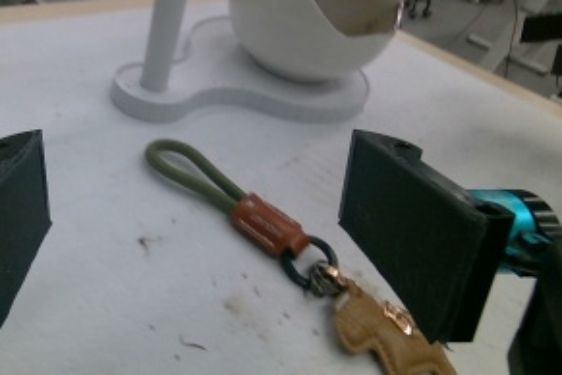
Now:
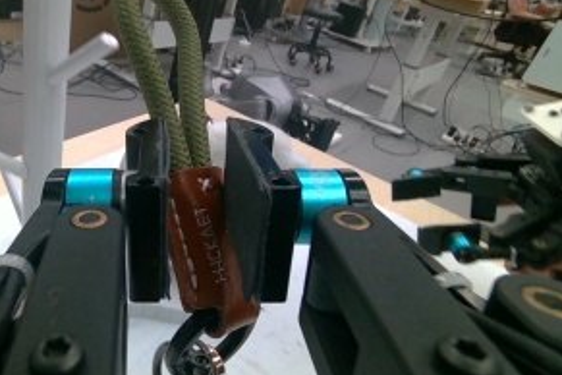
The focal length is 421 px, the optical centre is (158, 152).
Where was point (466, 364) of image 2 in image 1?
on the gripper
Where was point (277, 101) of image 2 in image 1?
hidden
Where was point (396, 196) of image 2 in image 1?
[520, 38]
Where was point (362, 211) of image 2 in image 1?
on the gripper
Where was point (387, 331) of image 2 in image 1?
on the gripper
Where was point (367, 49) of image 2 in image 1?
out of view
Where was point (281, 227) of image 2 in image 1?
on the gripper
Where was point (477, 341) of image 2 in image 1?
on the gripper
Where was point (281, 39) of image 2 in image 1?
out of view
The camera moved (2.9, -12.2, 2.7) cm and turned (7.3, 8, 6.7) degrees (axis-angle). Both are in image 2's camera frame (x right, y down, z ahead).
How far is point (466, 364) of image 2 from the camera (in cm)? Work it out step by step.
Match in image 1: it moves with the camera, so can't triangulate
Estimated depth: about 4.6 cm
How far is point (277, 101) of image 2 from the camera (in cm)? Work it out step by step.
Match in image 1: hidden, so can't triangulate
Estimated depth: about 205.1 cm
